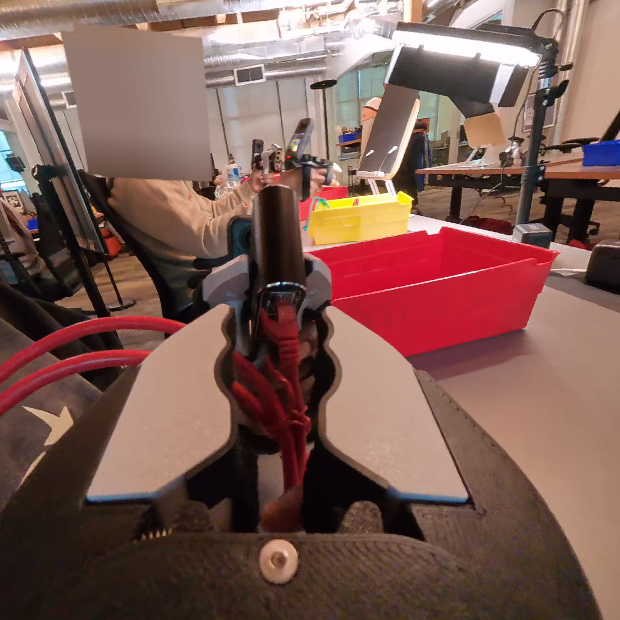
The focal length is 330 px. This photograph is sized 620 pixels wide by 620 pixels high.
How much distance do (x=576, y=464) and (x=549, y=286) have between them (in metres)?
0.394

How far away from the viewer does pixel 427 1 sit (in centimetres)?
484.0

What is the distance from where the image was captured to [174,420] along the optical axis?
0.073m

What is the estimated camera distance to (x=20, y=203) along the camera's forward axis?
3.482 metres

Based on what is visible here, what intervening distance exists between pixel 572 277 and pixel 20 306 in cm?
78.5

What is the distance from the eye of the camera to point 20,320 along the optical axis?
0.961 ft

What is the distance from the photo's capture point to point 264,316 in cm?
14.8

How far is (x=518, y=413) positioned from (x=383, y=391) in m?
0.311

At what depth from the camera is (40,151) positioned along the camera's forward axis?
62.8cm

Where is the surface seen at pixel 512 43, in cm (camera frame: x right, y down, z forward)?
(37.3, -49.5, 71.1)

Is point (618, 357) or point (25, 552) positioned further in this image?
point (618, 357)

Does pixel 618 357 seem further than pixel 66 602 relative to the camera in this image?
Yes

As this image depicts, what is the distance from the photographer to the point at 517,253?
471 mm

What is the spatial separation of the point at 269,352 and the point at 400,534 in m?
0.104

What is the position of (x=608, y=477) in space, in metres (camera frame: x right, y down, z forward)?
(0.219, 0.127, 0.265)

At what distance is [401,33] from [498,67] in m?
0.220

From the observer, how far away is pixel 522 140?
2.825 meters

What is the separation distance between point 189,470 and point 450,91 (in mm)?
938

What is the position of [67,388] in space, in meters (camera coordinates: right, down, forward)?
(-0.202, 0.066, 0.253)

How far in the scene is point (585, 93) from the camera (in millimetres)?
4761
